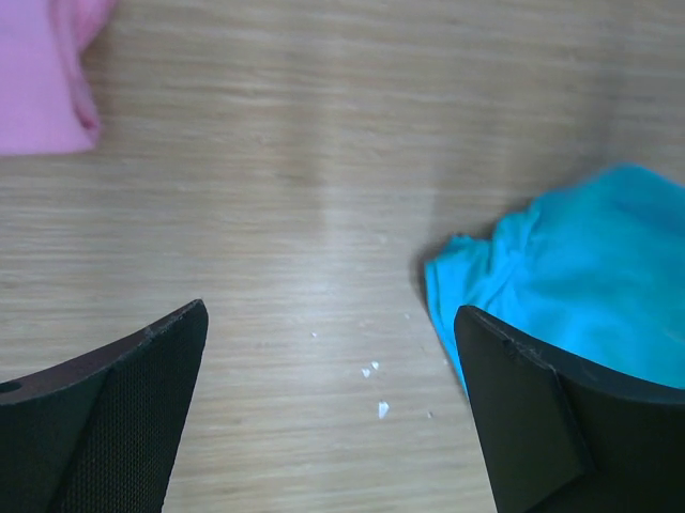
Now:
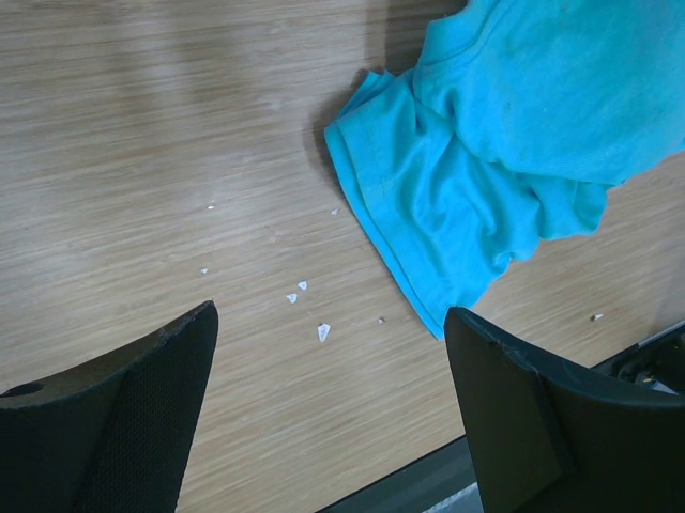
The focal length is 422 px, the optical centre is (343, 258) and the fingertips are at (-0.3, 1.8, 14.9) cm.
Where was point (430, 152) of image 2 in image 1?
[490, 287]
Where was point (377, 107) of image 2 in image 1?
[460, 255]
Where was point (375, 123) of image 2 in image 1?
[457, 265]
